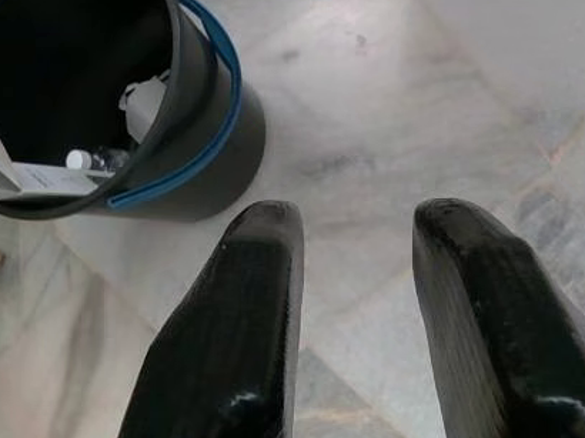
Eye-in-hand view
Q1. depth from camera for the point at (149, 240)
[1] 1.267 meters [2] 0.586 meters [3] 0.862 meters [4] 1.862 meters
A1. 3

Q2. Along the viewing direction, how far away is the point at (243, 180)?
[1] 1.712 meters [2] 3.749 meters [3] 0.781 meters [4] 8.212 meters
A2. 3

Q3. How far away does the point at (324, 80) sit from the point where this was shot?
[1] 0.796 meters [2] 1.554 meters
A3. 1

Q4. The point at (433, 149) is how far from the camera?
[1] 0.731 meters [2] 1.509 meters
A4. 1

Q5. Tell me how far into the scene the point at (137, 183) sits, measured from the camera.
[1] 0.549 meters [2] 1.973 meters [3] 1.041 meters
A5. 1

